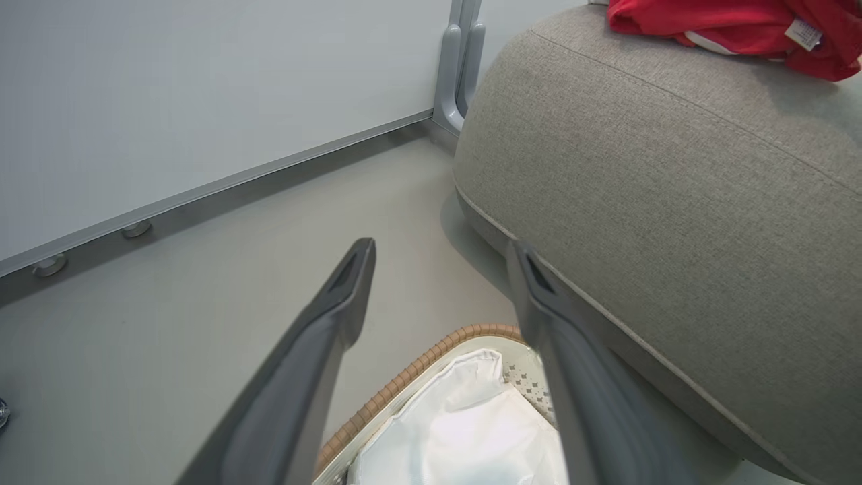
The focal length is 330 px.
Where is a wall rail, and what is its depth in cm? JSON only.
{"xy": [202, 192], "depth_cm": 45.0}
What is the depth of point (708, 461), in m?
0.36
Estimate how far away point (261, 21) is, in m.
0.37
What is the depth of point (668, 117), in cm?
26.3
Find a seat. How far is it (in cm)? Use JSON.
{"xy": [673, 203], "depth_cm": 26.6}
